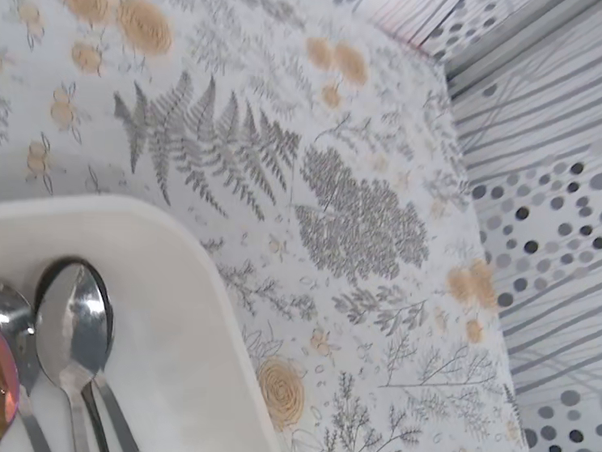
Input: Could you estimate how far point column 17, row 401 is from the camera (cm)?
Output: Roughly 21 centimetres.
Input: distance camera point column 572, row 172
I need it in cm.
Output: 61 centimetres or so.
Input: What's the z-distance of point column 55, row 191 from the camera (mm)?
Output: Maybe 268 millimetres.
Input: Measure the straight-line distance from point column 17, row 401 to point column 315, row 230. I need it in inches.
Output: It's about 10 inches.
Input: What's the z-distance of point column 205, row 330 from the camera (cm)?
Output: Its depth is about 25 centimetres.
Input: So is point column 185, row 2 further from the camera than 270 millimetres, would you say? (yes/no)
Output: yes
